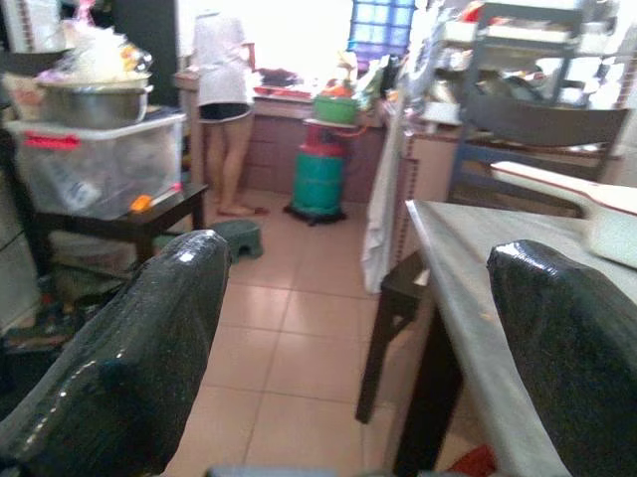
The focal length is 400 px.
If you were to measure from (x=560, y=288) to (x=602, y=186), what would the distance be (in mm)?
437

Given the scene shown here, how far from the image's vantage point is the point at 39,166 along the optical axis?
40.88 inches

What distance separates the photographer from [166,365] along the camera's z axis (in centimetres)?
6.4

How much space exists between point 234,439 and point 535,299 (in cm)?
103.6

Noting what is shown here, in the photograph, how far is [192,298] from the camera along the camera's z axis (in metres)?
0.075

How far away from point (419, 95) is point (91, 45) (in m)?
0.900

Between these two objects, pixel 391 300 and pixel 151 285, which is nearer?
pixel 151 285

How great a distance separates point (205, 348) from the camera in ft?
0.272

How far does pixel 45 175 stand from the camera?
1049 mm

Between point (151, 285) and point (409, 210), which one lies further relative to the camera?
point (409, 210)

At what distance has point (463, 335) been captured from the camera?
267mm

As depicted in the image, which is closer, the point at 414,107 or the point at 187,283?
the point at 187,283

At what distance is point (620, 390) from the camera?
0.060 m

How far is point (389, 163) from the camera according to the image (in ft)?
4.522

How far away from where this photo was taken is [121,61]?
3.387ft

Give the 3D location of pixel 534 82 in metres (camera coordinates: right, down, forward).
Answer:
(0.633, -0.440, 1.173)

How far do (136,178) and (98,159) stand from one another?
0.138 metres

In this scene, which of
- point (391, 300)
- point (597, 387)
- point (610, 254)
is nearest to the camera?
point (597, 387)

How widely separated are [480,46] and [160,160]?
0.967m

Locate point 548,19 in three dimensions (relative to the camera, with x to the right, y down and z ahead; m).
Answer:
(0.598, -0.555, 1.042)

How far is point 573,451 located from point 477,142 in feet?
3.773

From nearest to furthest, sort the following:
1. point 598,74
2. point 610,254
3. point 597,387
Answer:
point 597,387 → point 610,254 → point 598,74

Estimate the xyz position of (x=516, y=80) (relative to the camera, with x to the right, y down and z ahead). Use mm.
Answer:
(581, -448, 1180)
